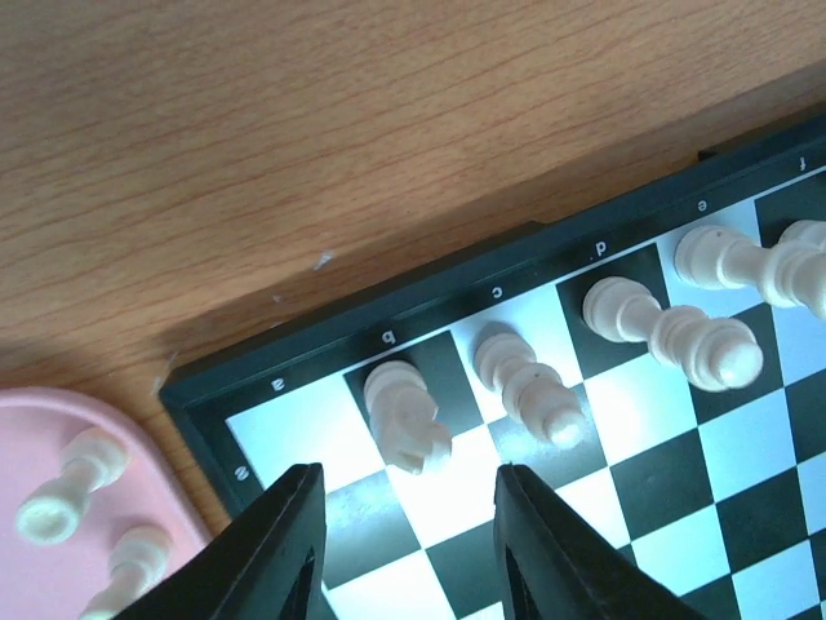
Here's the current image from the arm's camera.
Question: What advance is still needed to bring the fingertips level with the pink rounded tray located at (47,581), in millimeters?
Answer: 30 millimeters more.

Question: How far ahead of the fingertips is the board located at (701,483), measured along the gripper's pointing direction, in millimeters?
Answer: Around 55 millimeters to go.

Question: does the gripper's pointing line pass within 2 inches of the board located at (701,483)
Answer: no

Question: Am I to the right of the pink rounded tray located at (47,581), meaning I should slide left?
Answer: yes

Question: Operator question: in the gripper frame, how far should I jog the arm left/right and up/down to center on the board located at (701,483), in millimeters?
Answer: In the tool frame, pointing the fingers straight at the board located at (701,483) calls for a shift of 96 millimeters to the right and 49 millimeters down.

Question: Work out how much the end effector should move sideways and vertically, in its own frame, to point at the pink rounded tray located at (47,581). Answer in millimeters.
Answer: Go 110 millimeters to the left and 66 millimeters down.

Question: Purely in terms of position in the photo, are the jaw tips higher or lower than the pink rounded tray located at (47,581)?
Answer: In the photo, the jaw tips appear higher than the pink rounded tray located at (47,581).

